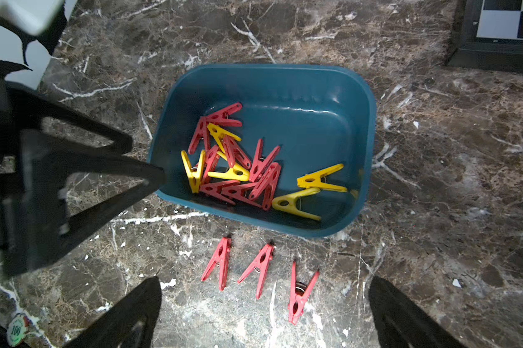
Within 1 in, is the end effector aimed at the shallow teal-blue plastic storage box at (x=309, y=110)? No.
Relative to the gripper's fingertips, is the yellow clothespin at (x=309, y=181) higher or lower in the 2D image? In the 2D image, the yellow clothespin at (x=309, y=181) appears higher than the gripper's fingertips.
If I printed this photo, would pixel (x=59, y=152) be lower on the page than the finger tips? No.
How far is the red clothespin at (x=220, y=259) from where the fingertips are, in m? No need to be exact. roughly 0.18 m
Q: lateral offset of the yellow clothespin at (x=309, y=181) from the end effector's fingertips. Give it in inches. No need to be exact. 2 in right, roughly.
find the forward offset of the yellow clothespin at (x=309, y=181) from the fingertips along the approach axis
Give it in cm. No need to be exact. Something like 16 cm.
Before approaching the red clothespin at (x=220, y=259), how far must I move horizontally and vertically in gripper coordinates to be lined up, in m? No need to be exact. Move 0.05 m left and 0.12 m down.
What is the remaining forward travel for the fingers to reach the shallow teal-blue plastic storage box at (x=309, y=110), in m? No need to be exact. About 0.22 m along the axis.
